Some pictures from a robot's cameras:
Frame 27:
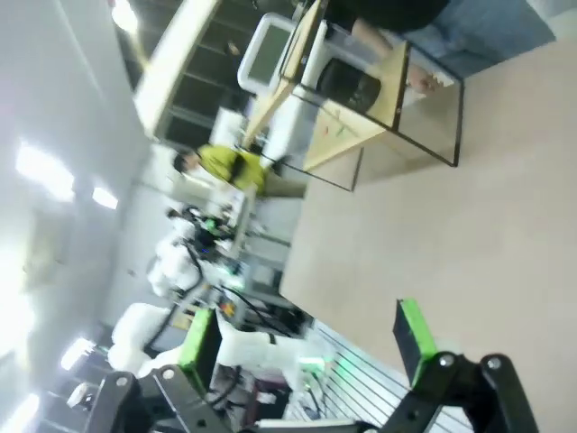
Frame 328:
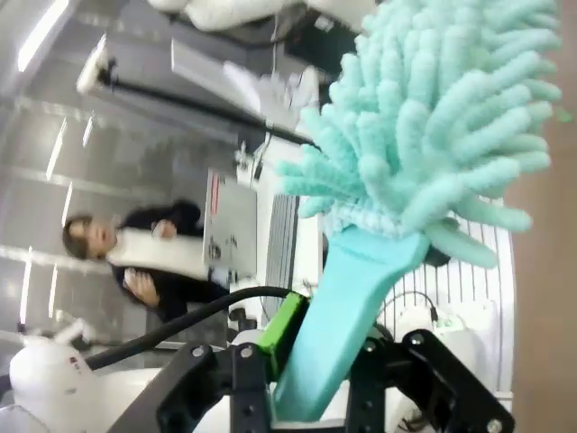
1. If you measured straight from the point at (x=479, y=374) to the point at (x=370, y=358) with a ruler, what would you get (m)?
around 0.56 meters
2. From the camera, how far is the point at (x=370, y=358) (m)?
around 0.10 meters
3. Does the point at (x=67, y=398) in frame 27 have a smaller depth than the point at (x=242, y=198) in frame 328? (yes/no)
no
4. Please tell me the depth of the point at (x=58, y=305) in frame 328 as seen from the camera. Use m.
around 1.83 meters
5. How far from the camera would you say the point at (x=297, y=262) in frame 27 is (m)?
around 1.15 meters
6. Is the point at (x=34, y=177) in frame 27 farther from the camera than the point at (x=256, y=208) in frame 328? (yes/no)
yes
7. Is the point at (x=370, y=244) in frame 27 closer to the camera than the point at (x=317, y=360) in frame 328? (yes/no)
no
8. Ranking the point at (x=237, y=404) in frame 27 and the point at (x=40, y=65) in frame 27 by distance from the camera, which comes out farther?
the point at (x=237, y=404) in frame 27
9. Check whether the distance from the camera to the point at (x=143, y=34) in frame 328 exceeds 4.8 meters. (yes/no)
no
